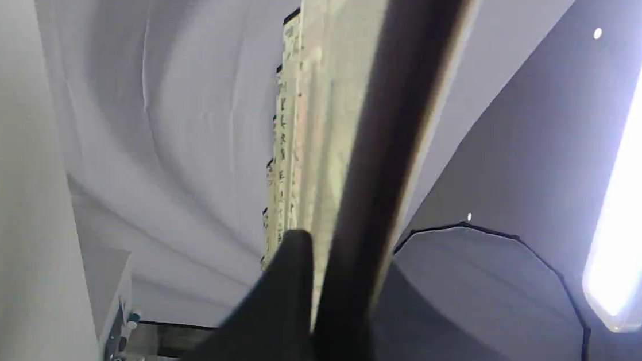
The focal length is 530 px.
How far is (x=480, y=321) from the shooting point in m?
2.28

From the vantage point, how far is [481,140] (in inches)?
79.86

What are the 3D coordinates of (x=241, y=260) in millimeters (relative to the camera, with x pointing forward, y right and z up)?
(2236, -332, -334)

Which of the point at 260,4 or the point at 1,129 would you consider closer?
the point at 1,129

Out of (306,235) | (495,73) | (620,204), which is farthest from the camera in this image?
(495,73)

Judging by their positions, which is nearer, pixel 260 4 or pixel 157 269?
pixel 260 4

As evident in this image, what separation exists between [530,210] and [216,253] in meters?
1.43

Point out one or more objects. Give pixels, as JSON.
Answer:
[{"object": "fan", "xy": [330, 111]}]

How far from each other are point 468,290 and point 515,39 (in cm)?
129.0

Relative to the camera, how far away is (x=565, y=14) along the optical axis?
136.7cm

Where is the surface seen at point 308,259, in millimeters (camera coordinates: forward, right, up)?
(101, -2, -15)

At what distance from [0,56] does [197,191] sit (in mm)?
1547

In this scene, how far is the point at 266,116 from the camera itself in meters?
1.61

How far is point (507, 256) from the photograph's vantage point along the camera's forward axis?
2503 mm

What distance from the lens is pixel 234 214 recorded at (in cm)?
199.3

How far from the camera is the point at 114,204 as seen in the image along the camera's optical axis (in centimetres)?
188.1

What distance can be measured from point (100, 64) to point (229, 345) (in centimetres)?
147.1

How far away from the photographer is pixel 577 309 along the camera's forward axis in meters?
2.37
